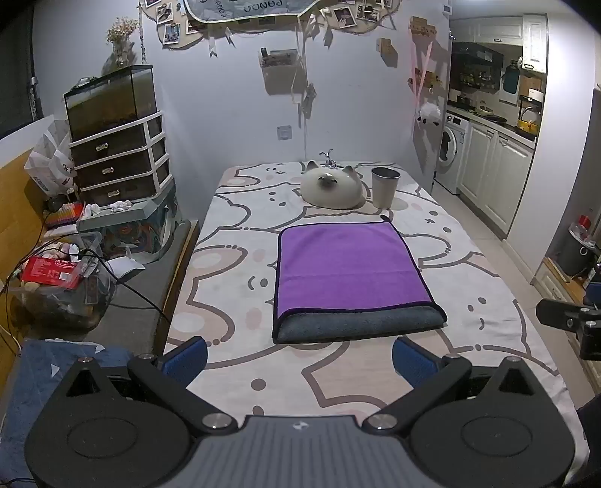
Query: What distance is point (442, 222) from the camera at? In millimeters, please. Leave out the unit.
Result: 713
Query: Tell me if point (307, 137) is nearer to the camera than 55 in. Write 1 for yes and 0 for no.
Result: 1
